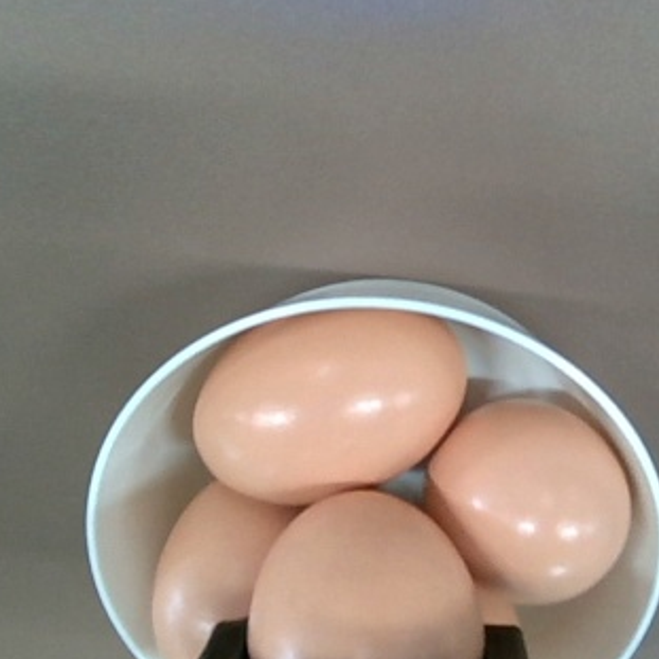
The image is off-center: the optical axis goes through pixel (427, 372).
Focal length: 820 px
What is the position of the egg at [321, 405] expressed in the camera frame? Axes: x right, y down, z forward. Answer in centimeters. -2.1, 0.7, 16.0
